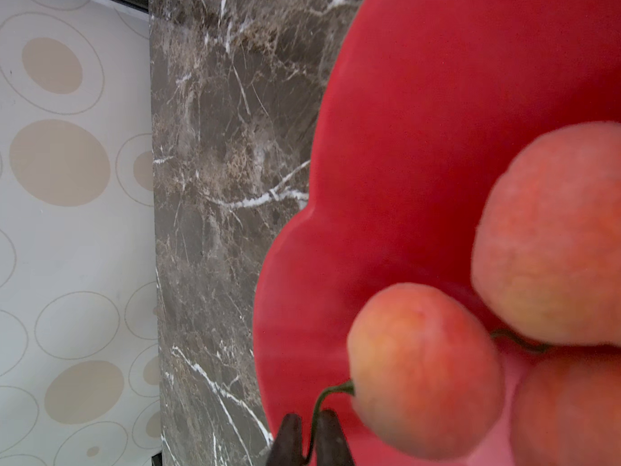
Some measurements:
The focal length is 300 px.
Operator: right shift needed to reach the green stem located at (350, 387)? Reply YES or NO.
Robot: YES
